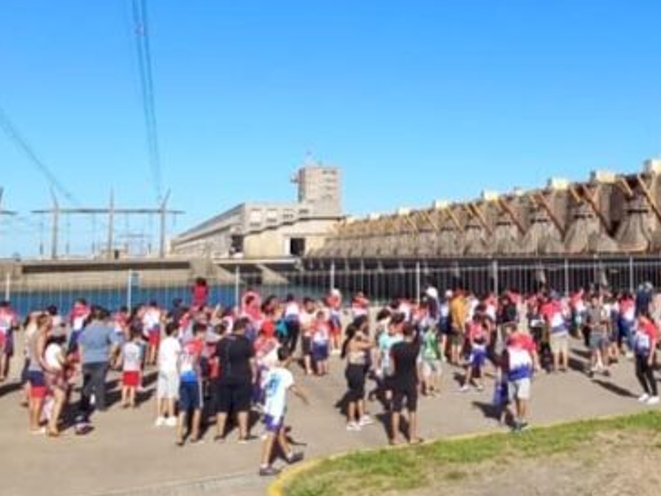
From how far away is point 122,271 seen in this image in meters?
86.2

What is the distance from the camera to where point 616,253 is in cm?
7423

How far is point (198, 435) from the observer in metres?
13.9

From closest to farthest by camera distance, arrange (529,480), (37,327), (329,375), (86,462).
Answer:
(529,480)
(86,462)
(37,327)
(329,375)

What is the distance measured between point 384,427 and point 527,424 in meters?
2.28

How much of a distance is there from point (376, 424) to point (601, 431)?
3.71m

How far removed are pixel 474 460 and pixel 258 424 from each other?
473 cm

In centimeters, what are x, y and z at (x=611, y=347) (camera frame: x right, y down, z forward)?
(656, 238, 1906)

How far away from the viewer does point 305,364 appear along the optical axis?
20.0 m

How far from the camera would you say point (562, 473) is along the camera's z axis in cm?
1024

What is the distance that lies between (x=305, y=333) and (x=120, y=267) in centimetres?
6967

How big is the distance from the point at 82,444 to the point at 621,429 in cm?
800

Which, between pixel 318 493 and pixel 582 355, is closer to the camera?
pixel 318 493

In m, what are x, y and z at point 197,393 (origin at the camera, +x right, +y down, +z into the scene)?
(-1.80, 2.10, 13.46)

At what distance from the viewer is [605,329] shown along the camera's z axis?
1794cm

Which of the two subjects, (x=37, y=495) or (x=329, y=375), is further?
(x=329, y=375)

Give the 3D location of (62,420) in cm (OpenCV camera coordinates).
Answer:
(-425, 284, 1597)

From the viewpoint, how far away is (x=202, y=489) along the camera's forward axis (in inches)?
427

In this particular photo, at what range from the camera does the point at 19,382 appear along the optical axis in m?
20.7

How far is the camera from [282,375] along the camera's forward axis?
11667 millimetres

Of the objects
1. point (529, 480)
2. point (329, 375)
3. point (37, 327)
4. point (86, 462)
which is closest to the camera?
point (529, 480)

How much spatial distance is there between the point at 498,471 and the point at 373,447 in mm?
2413

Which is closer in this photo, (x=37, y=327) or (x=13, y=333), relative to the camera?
(x=37, y=327)
